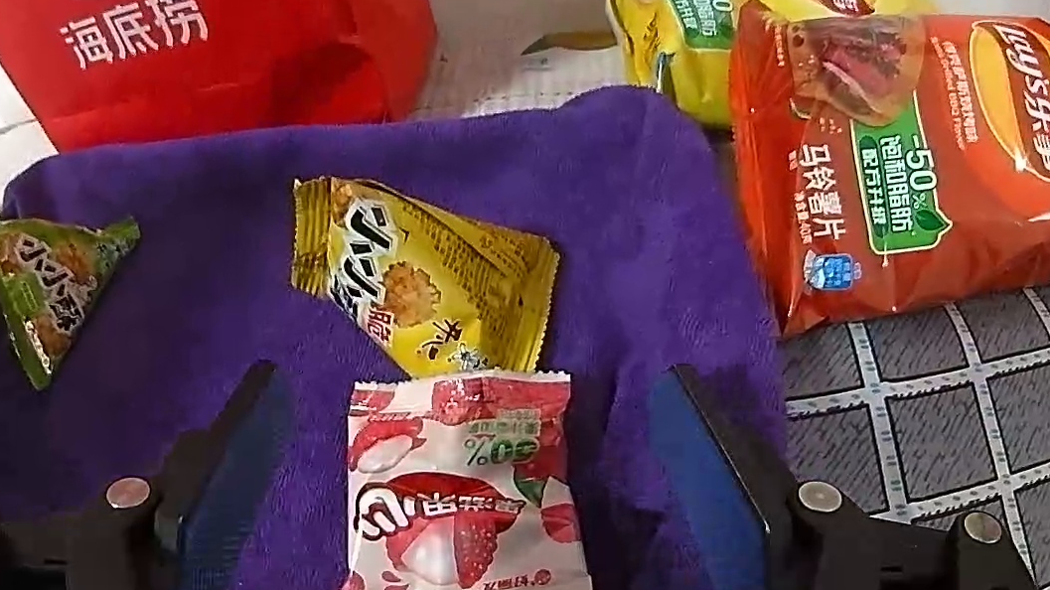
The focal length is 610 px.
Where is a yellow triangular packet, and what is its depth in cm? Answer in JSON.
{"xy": [433, 280], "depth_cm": 16.4}
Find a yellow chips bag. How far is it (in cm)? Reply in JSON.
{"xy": [702, 13], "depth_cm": 22.4}
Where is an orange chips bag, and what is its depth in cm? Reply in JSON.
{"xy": [930, 161], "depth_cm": 14.9}
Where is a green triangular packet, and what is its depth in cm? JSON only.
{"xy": [50, 290], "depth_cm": 21.1}
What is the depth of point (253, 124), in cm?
27.0
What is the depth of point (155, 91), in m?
0.27
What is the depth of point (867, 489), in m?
0.13
